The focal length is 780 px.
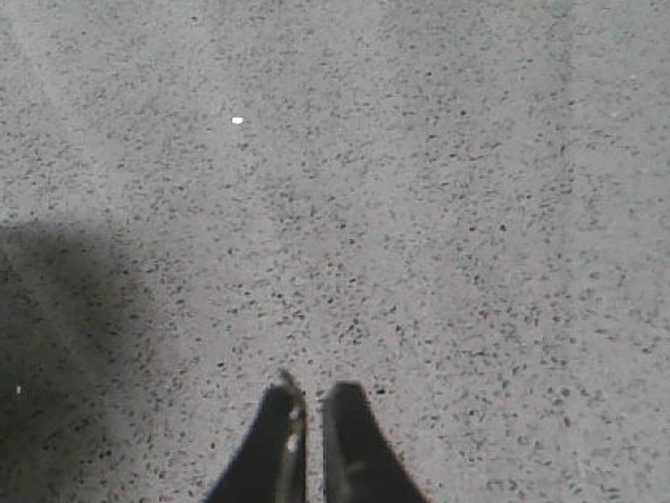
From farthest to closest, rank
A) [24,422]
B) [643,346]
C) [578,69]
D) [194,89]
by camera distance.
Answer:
[194,89]
[578,69]
[24,422]
[643,346]

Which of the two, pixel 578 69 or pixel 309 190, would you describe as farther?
pixel 578 69

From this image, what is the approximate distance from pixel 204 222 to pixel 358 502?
0.868 ft

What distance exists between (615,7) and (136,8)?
293 millimetres

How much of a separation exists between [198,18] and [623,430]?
1.162 ft

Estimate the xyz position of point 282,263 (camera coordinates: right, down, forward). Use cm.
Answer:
(-2.1, 0.5, 30.8)

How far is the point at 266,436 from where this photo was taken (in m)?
0.095

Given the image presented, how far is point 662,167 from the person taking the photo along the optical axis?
0.307 metres

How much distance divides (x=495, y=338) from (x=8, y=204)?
0.244 meters

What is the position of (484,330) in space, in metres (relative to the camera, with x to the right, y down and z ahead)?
(0.051, 0.027, 0.268)

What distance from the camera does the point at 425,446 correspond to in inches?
9.47

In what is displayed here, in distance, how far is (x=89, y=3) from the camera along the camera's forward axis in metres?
0.521

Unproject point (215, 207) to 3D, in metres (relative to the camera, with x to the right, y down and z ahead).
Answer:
(-0.053, -0.019, 0.342)

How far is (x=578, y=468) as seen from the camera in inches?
8.94

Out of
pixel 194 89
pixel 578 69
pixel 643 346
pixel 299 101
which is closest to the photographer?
pixel 643 346

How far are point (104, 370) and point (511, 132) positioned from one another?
195mm

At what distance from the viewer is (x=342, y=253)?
1.006ft

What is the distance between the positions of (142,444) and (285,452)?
0.183 meters

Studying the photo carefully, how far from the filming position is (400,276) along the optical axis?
0.958 feet

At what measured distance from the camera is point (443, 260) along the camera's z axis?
29.4 cm

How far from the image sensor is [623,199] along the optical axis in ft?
0.979

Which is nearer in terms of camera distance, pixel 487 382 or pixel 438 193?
pixel 487 382

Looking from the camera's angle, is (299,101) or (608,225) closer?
(608,225)
